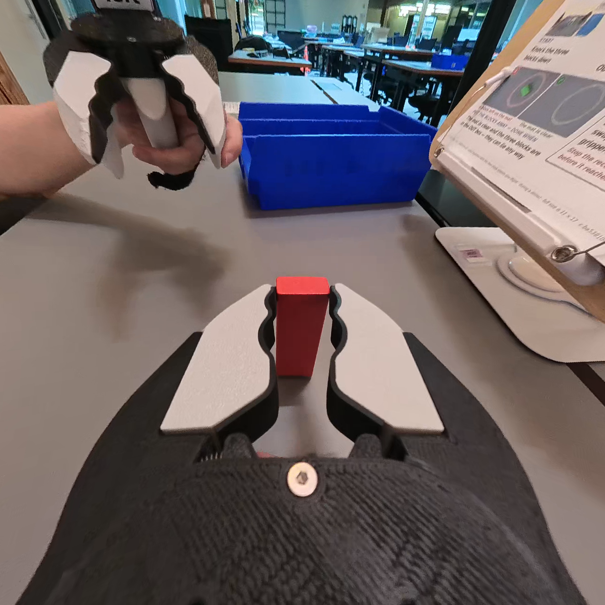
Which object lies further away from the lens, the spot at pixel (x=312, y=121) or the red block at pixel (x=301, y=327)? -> spot at pixel (x=312, y=121)
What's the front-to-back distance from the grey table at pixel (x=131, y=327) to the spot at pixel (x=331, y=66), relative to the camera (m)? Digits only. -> 4.436
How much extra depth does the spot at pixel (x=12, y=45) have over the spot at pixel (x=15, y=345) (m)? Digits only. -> 2.083
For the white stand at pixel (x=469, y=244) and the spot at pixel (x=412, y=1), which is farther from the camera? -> spot at pixel (x=412, y=1)
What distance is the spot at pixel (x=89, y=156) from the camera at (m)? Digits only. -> 0.140
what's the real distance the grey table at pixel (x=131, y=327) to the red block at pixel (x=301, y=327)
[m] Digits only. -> 0.168
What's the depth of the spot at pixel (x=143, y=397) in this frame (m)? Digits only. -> 0.070
